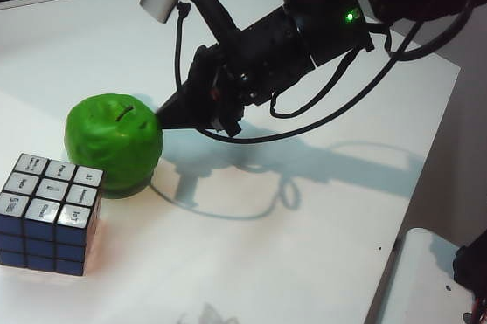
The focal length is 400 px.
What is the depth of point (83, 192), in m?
0.271
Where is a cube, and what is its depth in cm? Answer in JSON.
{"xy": [45, 209], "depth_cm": 25.3}
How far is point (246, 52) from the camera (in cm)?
30.5
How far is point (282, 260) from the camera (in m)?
0.363
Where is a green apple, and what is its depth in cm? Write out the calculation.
Location: (114, 134)
Endpoints: (79, 103), (150, 175)
Size in pixels = √((150 - 79)² + (175 - 103)²) = 101 px
Real size ≈ 8.0 cm
Distance from the camera = focal length · real size / size in pixels = 400 · 8.0 / 101 = 31.7 cm
